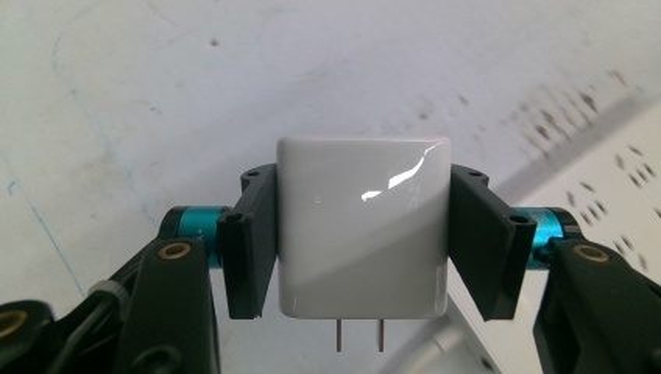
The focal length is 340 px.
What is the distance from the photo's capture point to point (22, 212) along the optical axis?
19.7 cm

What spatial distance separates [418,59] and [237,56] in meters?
0.124

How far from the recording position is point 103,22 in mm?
220

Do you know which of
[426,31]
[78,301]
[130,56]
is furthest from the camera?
[426,31]

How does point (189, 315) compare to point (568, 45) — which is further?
point (568, 45)

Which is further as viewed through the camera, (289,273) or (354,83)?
(354,83)

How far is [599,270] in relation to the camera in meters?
0.065

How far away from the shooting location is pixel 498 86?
0.783ft

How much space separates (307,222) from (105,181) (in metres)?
0.171

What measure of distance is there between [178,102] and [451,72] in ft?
0.608

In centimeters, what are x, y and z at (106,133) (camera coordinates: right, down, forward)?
(-13.9, -3.3, 20.8)

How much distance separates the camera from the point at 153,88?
216 mm

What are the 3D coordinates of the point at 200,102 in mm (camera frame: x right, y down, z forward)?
(-84, -55, 217)

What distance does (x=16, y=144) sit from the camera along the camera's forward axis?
203mm

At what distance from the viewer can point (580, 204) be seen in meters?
0.199

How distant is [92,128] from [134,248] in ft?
0.262

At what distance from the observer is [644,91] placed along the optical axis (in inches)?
9.79

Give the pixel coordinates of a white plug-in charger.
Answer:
(362, 226)
